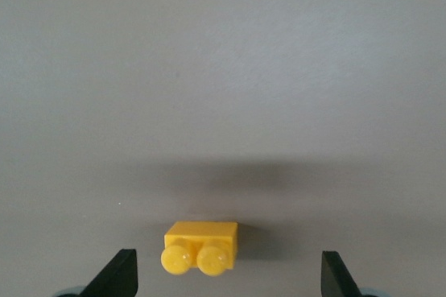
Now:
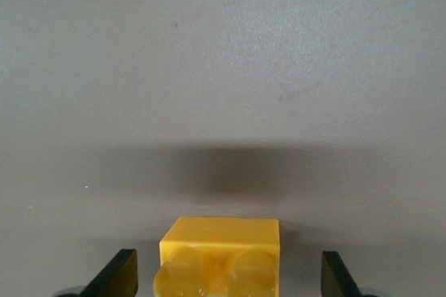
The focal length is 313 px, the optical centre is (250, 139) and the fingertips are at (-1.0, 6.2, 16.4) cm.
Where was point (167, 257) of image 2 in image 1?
[169, 243]
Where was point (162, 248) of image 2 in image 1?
[166, 238]
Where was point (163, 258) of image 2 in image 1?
[167, 244]
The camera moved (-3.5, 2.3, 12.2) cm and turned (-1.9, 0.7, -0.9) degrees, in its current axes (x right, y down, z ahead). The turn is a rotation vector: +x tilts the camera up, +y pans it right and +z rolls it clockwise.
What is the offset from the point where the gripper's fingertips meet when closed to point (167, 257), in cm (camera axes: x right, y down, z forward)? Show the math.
Same point in image 1: (169, 243)
Lens distortion: small
Corrected for the turn = (169, 243) rotated by (1.9, -0.7, 0.9) degrees = (164, 231)
Shift in y = 231 − 257 = -26 px
Pixels from centre = 231 − 139 = 92 px
Depth = (focal length × move down − pixels from centre × move ahead) / shift = (313 × 2.3 − 92 × 12.2) / (-26) = (719.9 − 1122.4) / (-26) = -402.5 / (-26) = 15.5 cm
Right of the camera = (x − centre x) × depth / focal length = (167 − 250) × 15.5 / 313 = -4.1 cm
Down from the camera = (y − centre y) × depth / focal length = (257 − 139) × 15.5 / 313 = 5.8 cm
From the fingertips = (right, down, depth) − fingertips = (-4.1, 5.8, 15.5) − (-1.0, 6.2, 16.4) = (-3.1, -0.4, -0.9) cm
Between the fingers? maybe
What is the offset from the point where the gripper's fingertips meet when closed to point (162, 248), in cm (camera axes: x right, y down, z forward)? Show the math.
Same point in image 1: (166, 238)
Lens distortion: small
Corrected for the turn = (166, 238) rotated by (1.9, -0.7, 0.9) degrees = (161, 226)
Shift in y = 226 − 248 = -22 px
Pixels from centre = 226 − 139 = 87 px
Depth = (focal length × move down − pixels from centre × move ahead) / shift = (313 × 2.3 − 87 × 12.2) / (-22) = (719.9 − 1061.4) / (-22) = -341.5 / (-22) = 15.5 cm
Right of the camera = (x − centre x) × depth / focal length = (162 − 250) × 15.5 / 313 = -4.4 cm
Down from the camera = (y − centre y) × depth / focal length = (248 − 139) × 15.5 / 313 = 5.4 cm
From the fingertips = (right, down, depth) − fingertips = (-4.4, 5.4, 15.5) − (-1.0, 6.2, 16.4) = (-3.4, -0.8, -0.9) cm
Between the fingers? maybe
